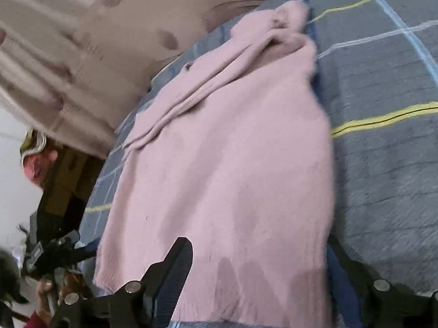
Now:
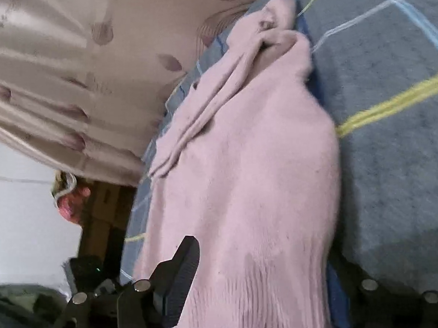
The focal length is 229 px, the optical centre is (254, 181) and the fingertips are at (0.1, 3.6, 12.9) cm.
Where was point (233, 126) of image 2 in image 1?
[226, 111]
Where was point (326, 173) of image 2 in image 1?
[318, 169]
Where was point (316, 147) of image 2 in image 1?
[311, 144]
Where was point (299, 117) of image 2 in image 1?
[299, 111]
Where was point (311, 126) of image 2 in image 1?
[310, 121]
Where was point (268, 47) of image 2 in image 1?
[276, 44]
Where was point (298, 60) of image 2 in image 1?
[303, 62]
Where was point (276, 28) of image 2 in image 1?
[287, 29]
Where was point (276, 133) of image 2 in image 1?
[271, 125]
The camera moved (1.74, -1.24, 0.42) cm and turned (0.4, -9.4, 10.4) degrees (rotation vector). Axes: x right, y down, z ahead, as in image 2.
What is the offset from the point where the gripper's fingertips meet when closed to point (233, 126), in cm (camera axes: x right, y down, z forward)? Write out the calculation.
Same point in image 1: (226, 111)
Lens distortion: too large to triangulate
Estimated depth ≈ 22.1 cm
Right of the camera = (x − centre x) × depth / focal length = (233 − 254) × 22.1 / 229 = -2.0 cm
Down from the camera = (y − centre y) × depth / focal length = (126 − 181) × 22.1 / 229 = -5.3 cm
Offset = (right, down, depth) − fingertips = (-2.0, -5.3, 22.1) − (0.1, 3.6, 12.9) = (-2.1, -8.9, 9.2) cm
Between the fingers? no
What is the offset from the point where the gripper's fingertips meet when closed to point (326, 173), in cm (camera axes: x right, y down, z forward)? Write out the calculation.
Same point in image 1: (318, 169)
Lens distortion: small
With the camera's turn undone = (318, 169) rotated by (-0.4, 9.4, -10.4) degrees = (357, 154)
Parallax in x = 357 − 326 = 31 px
Pixels from centre = 357 − 254 = 103 px
Depth = (focal length × move right − pixels from centre × move ahead) / parallax = (229 × 1.74 − 103 × 0.42) / 31 = (398.46 − 43.26) / 31 = 355.2 / 31 = 11.5 cm
Right of the camera = (x − centre x) × depth / focal length = (326 − 254) × 11.5 / 229 = 3.6 cm
Down from the camera = (y − centre y) × depth / focal length = (173 − 181) × 11.5 / 229 = -0.4 cm
Offset = (right, down, depth) − fingertips = (3.6, -0.4, 11.5) − (0.1, 3.6, 12.9) = (3.5, -4.0, -1.4) cm
Between the fingers? no
